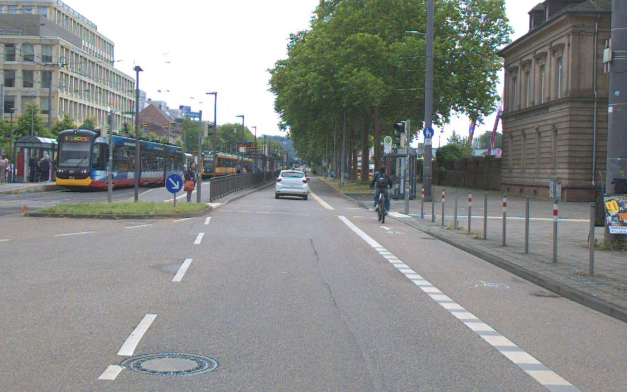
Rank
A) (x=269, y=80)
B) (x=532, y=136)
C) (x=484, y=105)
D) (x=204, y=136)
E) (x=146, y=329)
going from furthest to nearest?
(x=269, y=80) → (x=484, y=105) → (x=532, y=136) → (x=204, y=136) → (x=146, y=329)

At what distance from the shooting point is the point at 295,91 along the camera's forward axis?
2472 inches

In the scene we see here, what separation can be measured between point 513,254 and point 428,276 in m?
3.73

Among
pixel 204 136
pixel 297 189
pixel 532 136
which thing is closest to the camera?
pixel 204 136

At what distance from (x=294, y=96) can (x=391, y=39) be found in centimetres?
1009

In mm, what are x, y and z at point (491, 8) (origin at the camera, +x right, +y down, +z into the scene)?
(13208, -13273, 63633)

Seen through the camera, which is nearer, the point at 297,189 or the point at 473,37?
the point at 297,189

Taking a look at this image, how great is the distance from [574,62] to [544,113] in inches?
203

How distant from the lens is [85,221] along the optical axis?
23.8m

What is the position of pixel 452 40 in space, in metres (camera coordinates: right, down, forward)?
(10.23, -10.94, 63.30)

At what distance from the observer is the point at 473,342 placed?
27.5 feet

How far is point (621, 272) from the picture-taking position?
14.1 meters

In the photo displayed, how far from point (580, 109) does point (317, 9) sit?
32588 mm

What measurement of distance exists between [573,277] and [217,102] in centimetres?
2706

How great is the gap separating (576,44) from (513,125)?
12787 millimetres

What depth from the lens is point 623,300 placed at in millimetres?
11146

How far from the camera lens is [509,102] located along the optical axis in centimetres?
6070

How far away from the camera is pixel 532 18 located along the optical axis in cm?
5618

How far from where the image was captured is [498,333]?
8933 mm

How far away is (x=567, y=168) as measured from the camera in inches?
1833

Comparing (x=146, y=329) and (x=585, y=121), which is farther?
(x=585, y=121)

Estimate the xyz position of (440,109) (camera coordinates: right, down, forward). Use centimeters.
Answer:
(998, -646, 6716)

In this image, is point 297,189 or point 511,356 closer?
point 511,356
